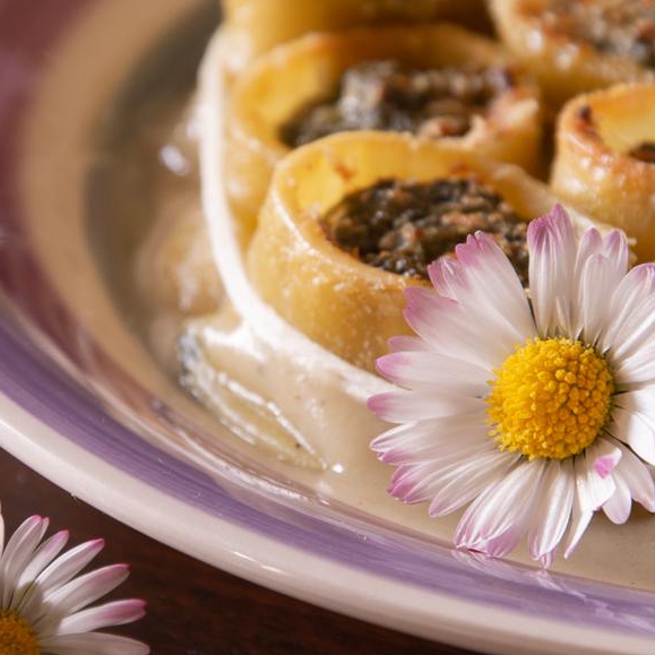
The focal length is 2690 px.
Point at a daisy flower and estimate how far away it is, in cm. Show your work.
Location: (537, 388)
Edges: (442, 513), (627, 248)
Apparent span = sqrt((627 - 442)^2 + (513 - 248)^2) = 323 px
Physical span: about 2.0 cm
Distance = focal length * physical span / apparent span = 2690 * 2.0 / 323 = 16.7 cm
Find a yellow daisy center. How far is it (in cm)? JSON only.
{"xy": [550, 398], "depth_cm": 16.7}
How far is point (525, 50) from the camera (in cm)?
20.9
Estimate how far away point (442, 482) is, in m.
0.168
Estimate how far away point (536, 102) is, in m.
0.203
